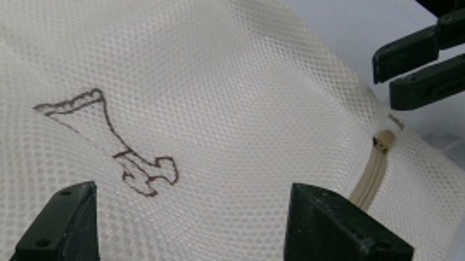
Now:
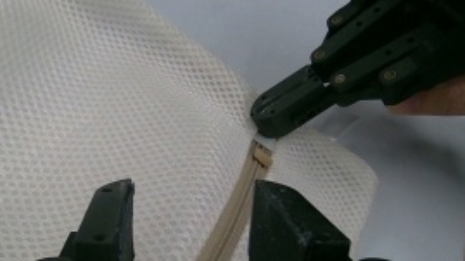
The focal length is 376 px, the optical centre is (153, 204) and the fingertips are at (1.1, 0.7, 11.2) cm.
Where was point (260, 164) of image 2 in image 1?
[384, 149]
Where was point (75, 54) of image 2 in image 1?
[241, 49]
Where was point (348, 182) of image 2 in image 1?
[449, 188]
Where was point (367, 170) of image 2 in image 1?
out of view
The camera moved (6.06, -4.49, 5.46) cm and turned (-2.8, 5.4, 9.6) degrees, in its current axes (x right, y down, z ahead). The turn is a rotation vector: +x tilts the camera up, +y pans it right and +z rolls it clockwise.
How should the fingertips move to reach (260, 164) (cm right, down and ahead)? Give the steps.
Same point in image 1: (384, 149)
Lens distortion: small
Without the rotation = (384, 149) rotated by (2.8, -5.4, -9.6) degrees = (327, 100)
Shift in x = 327 - 260 = 67 px
Pixels from centre = 327 - 153 = 174 px
Depth = (focal length * move right - pixels from centre * move ahead) / shift = (376 * 6.06 - 174 * 5.46) / 67 = (2278.56 - 950.04) / 67 = 1328.52 / 67 = 19.8 cm
Right of the camera = (x - centre x) * depth / focal length = (260 - 153) * 19.8 / 376 = 5.6 cm
Down from the camera = (y - centre y) * depth / focal length = (164 - 204) * 19.8 / 376 = -2.1 cm
From the fingertips = (right, down, depth) - fingertips = (5.6, -2.1, 19.8) - (1.1, 0.7, 11.2) = (4.5, -2.8, 8.6) cm
Between the fingers? no
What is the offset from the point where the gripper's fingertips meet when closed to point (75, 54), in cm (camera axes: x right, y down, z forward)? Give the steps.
Same point in image 1: (241, 49)
Lens distortion: small
Without the rotation = (241, 49) rotated by (2.8, -5.4, -9.6) degrees = (177, 20)
Shift in x = 177 - 75 = 102 px
Pixels from centre = 177 - 153 = 24 px
Depth = (focal length * move right - pixels from centre * move ahead) / shift = (376 * 6.06 - 24 * 5.46) / 102 = (2278.56 - 131.04) / 102 = 2147.52 / 102 = 21.1 cm
Right of the camera = (x - centre x) * depth / focal length = (75 - 153) * 21.1 / 376 = -4.4 cm
Down from the camera = (y - centre y) * depth / focal length = (54 - 204) * 21.1 / 376 = -8.4 cm
From the fingertips = (right, down, depth) - fingertips = (-4.4, -8.4, 21.1) - (1.1, 0.7, 11.2) = (-5.5, -9.1, 9.9) cm
Between the fingers? no
